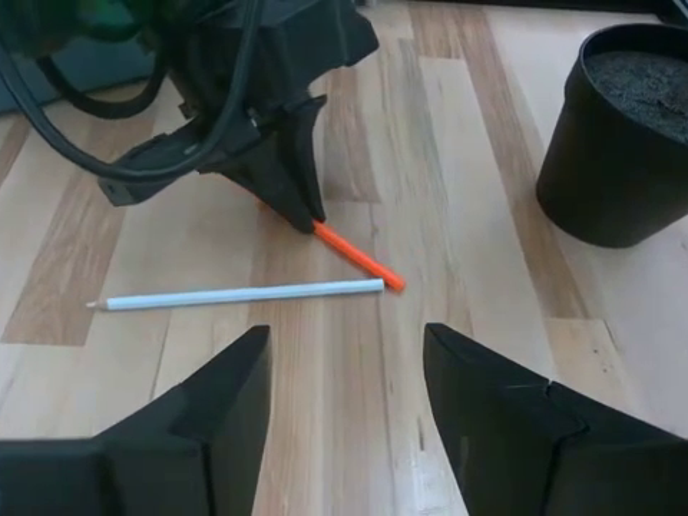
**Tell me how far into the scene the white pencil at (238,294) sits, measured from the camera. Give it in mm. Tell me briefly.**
I'd estimate 272 millimeters.

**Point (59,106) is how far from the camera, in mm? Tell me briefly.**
Depth: 349 millimeters.

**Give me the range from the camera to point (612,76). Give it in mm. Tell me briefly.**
It's about 296 millimeters away.

